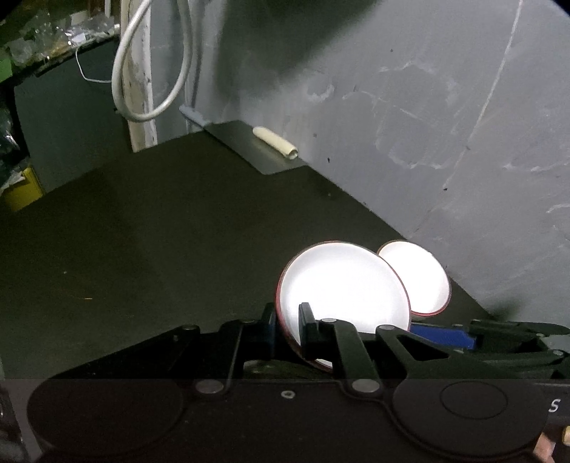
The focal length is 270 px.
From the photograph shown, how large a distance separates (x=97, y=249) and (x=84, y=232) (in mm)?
40

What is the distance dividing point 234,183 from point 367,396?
0.319 m

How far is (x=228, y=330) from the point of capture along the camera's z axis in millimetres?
96

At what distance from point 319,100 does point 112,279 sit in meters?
0.332

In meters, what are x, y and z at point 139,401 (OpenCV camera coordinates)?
(-0.035, 0.037, 0.048)

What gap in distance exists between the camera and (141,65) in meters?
0.439

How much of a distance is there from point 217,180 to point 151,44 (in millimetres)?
428

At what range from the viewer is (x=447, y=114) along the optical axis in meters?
0.212

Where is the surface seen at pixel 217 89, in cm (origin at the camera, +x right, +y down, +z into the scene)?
(-14.4, -31.9, 46.6)

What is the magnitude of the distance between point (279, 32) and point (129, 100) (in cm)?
42.4

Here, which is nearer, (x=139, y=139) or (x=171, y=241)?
(x=171, y=241)

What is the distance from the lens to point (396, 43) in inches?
8.14

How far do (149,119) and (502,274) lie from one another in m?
0.665

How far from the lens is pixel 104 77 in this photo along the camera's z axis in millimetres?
608

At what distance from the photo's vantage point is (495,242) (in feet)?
0.754

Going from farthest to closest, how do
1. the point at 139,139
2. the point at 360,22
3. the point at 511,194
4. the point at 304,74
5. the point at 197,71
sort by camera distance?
the point at 139,139
the point at 197,71
the point at 304,74
the point at 360,22
the point at 511,194

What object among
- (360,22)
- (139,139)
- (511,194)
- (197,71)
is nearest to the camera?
(511,194)

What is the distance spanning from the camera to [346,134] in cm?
32.0

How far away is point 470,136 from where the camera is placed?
0.675ft

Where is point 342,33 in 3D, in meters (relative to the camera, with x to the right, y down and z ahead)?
(0.067, -0.255, 0.241)

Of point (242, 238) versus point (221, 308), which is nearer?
point (221, 308)

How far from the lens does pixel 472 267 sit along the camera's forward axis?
26.5cm
